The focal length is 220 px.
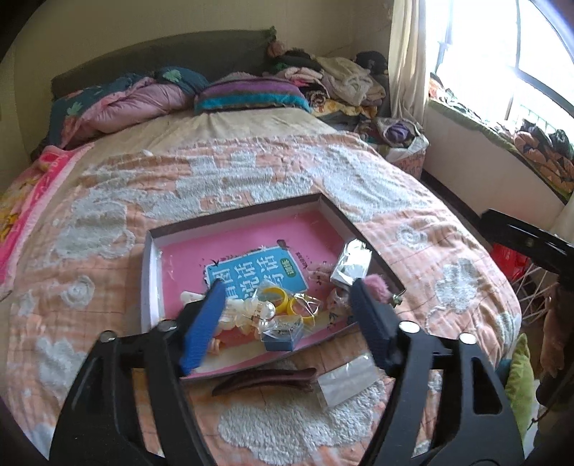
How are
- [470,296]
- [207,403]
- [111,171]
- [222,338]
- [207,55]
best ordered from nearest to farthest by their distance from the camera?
1. [207,403]
2. [222,338]
3. [470,296]
4. [111,171]
5. [207,55]

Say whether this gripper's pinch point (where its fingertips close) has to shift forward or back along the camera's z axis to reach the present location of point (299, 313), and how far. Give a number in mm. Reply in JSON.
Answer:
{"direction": "forward", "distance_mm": 111}

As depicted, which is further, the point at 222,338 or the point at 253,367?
the point at 222,338

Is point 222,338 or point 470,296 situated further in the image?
point 470,296

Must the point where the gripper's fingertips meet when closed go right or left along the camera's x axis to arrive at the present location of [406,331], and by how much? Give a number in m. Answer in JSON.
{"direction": "right", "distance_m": 0.044}

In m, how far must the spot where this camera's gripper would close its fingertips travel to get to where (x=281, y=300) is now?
0.128

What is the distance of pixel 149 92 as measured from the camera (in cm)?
84.9

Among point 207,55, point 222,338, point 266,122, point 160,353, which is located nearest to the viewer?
point 160,353

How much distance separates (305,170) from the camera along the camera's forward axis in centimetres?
52.8

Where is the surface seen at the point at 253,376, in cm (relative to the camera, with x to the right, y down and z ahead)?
(-3.1, 13.9, 17.1)

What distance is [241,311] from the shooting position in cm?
21.9

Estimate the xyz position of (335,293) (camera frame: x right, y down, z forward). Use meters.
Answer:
(0.056, 0.074, 0.240)

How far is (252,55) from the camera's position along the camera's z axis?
4.811 feet

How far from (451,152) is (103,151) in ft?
7.045

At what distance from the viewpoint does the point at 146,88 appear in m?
0.845

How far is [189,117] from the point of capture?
922mm

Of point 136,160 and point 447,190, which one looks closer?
point 136,160

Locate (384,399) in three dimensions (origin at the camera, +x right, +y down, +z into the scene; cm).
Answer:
(11.0, 19.3, 17.4)

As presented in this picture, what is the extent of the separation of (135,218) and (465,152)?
1.878m

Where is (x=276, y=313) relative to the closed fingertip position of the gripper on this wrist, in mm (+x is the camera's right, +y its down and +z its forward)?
(-11, 60, 104)

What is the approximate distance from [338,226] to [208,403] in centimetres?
31.5

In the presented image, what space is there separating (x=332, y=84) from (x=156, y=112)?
1.249 metres

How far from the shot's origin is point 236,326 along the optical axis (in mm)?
212

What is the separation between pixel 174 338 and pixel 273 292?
200mm

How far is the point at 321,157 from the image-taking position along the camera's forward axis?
0.600 metres

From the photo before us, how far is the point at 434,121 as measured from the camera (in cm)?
130.3

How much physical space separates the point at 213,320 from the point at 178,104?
127.2 centimetres
